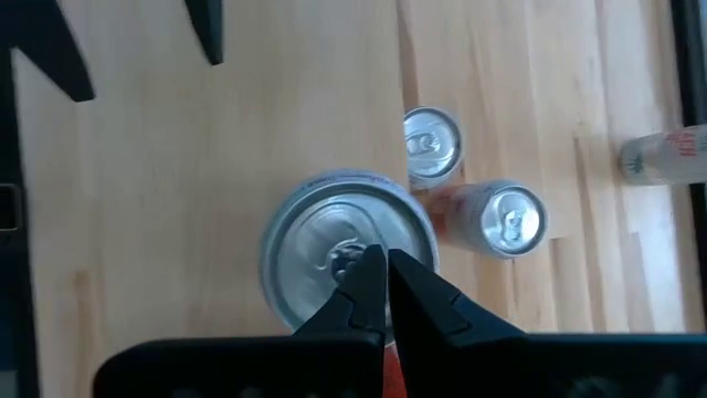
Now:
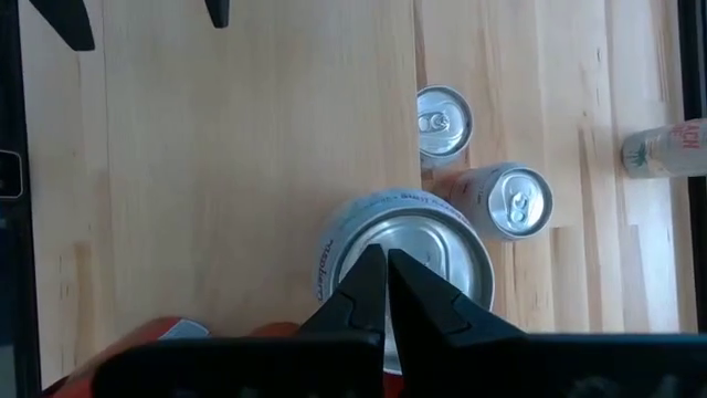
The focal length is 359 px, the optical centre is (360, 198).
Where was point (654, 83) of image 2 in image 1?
[649, 89]
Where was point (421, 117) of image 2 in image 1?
[409, 140]
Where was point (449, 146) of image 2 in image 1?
[439, 167]
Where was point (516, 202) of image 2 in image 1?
[509, 221]
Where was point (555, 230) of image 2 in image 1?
[553, 241]
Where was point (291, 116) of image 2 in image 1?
[277, 146]
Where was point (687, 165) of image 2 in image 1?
[685, 172]
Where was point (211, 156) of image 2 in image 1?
[199, 189]
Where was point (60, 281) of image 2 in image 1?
[58, 310]
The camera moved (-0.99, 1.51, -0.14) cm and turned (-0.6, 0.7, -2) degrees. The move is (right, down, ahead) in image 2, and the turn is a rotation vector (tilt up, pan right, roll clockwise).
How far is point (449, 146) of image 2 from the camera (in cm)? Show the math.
In image 1: (439, 167)
Lens distortion: small
Without the rotation = (439, 167) rotated by (0.6, -0.7, 2) degrees = (436, 166)
Disparity in y = 166 - 146 = 20 px
Pixels from centre = 166 - 198 = -32 px
Depth = (focal length * move down - pixels from centre * move ahead) / disparity = (359 * 1.51 - (-32) * (-0.14)) / 20 = (542.09 - 4.48) / 20 = 537.61 / 20 = 26.9 cm
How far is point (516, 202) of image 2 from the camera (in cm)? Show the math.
In image 1: (509, 221)
Lens distortion: small
Without the rotation = (509, 221) rotated by (0.6, -0.7, 2) degrees = (503, 222)
Disparity in y = 222 - 202 = 20 px
Pixels from centre = 222 - 198 = 24 px
Depth = (focal length * move down - pixels from centre * move ahead) / disparity = (359 * 1.51 - 24 * (-0.14)) / 20 = (542.09 - (-3.36)) / 20 = 545.45 / 20 = 27.3 cm
